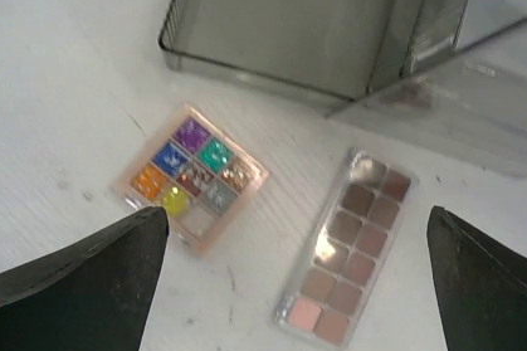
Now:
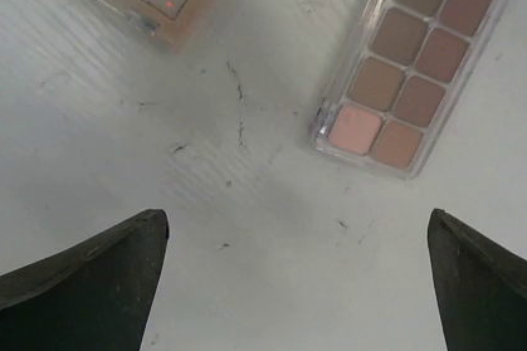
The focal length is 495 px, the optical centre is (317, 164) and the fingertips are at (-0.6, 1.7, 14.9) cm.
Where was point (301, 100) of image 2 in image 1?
[271, 293]
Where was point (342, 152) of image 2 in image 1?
[296, 330]
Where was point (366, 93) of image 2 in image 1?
[312, 290]
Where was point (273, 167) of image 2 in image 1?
[249, 339]
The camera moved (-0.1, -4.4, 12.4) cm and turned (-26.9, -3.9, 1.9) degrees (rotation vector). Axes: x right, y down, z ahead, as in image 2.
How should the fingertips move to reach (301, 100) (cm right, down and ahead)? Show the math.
Match in image 1: (271, 293)
Lens distortion: small
With the camera's turn undone = (271, 293) rotated by (26.9, 3.9, -1.9) degrees = (306, 57)
Shift in y = 57 − 100 = -43 px
Pixels from centre = 57 − 164 = -107 px
Depth = (focal length × move down − pixels from centre × move ahead) / shift = (495 × (-4.4) − (-107) × 12.4) / (-43) = (-2178 − (-1326.8)) / (-43) = -851.2 / (-43) = 19.8 cm
Right of the camera = (x − centre x) × depth / focal length = (301 − 317) × 19.8 / 495 = -0.6 cm
Down from the camera = (y − centre y) × depth / focal length = (100 − 164) × 19.8 / 495 = -2.6 cm
From the fingertips = (right, down, depth) − fingertips = (-0.6, -2.6, 19.8) − (-0.6, 1.7, 14.9) = (0.0, -4.3, 4.9) cm
Would closing now pinch that exact spot? no
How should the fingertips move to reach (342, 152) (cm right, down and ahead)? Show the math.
Match in image 1: (296, 330)
Lens distortion: small
With the camera's turn undone = (296, 330) rotated by (26.9, 3.9, -1.9) degrees = (332, 91)
Shift in y = 91 − 152 = -61 px
Pixels from centre = 91 − 164 = -73 px
Depth = (focal length × move down − pixels from centre × move ahead) / shift = (495 × (-4.4) − (-73) × 12.4) / (-61) = (-2178 − (-905.2)) / (-61) = -1272.8 / (-61) = 20.9 cm
Right of the camera = (x − centre x) × depth / focal length = (342 − 317) × 20.9 / 495 = 1.1 cm
Down from the camera = (y − centre y) × depth / focal length = (152 − 164) × 20.9 / 495 = -0.5 cm
From the fingertips = (right, down, depth) − fingertips = (1.1, -0.5, 20.9) − (-0.6, 1.7, 14.9) = (1.7, -2.2, 6.0) cm
Would closing now pinch that exact spot? no
